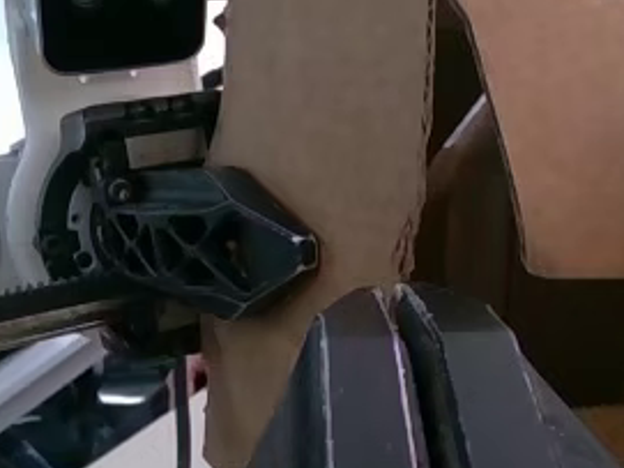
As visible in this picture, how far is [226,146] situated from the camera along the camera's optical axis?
0.565 feet

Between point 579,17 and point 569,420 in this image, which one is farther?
point 579,17

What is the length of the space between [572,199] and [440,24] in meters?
0.027

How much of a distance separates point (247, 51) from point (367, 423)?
0.334 ft

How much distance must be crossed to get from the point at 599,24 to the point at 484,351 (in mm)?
60

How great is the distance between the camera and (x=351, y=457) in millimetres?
64

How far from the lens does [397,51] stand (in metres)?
0.113

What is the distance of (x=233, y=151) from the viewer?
6.60 inches

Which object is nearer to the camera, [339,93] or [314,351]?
[314,351]

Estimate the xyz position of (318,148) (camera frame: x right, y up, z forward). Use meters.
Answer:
(0.001, 0.012, 0.133)

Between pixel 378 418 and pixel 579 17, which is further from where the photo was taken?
pixel 579 17

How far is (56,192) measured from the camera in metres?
0.216

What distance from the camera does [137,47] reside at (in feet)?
0.716

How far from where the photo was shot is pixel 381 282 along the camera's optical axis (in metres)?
0.118

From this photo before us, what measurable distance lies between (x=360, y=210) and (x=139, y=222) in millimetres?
75

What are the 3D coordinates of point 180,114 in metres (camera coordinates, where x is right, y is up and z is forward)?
(-0.031, 0.028, 0.214)

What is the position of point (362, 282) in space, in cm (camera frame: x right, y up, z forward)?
(0.7, -0.7, 12.2)

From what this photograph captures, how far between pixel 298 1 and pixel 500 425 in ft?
0.278

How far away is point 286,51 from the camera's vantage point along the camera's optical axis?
141 mm

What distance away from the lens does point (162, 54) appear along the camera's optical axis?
22.1 cm

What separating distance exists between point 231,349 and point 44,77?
86 millimetres
